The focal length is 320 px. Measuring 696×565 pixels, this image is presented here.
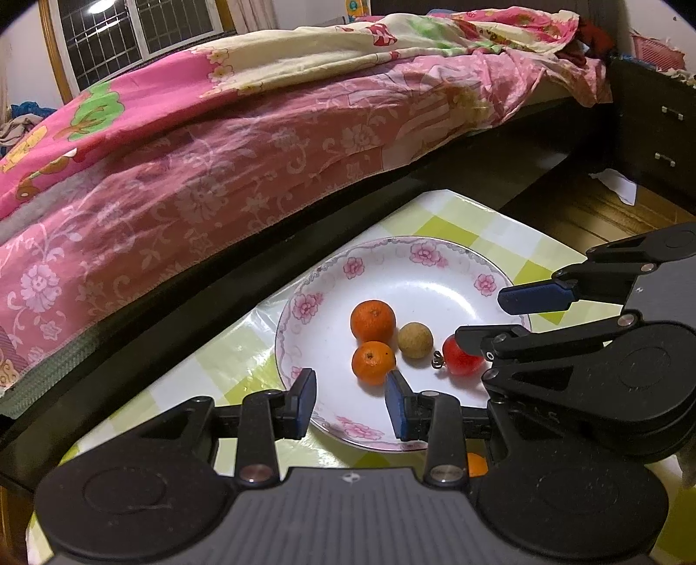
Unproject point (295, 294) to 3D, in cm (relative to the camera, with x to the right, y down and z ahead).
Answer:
(-4.5, -0.6, 25.7)

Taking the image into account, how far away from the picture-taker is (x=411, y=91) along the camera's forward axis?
11.88 inches

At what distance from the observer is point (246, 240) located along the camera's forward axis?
11.07 inches

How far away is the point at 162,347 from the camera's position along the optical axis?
251mm

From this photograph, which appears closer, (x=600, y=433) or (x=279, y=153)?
(x=600, y=433)

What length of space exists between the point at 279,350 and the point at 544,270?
24.4cm

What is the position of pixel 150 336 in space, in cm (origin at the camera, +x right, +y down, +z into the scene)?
(-17.3, 3.0, 24.0)

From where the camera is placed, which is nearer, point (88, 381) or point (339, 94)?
point (88, 381)

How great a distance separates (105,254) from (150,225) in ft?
0.146

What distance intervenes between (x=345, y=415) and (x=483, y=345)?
3.91 inches

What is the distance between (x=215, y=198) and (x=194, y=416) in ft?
0.677

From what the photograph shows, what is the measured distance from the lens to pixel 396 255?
0.280 meters

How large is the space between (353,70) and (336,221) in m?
0.180

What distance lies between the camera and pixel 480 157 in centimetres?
41.5

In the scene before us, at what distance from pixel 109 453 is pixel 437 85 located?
0.424 meters

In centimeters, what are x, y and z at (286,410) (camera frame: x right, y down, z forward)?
(-2.2, 3.7, 10.4)

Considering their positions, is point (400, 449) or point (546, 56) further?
point (546, 56)

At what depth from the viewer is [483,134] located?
1.319ft

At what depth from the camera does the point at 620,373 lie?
0.228 feet

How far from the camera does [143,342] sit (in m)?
0.238

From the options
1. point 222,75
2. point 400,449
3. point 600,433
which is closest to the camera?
point 600,433

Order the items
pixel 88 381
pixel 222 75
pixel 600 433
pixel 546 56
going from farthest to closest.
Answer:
pixel 546 56 > pixel 222 75 > pixel 88 381 > pixel 600 433

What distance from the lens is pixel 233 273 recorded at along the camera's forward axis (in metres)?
0.272
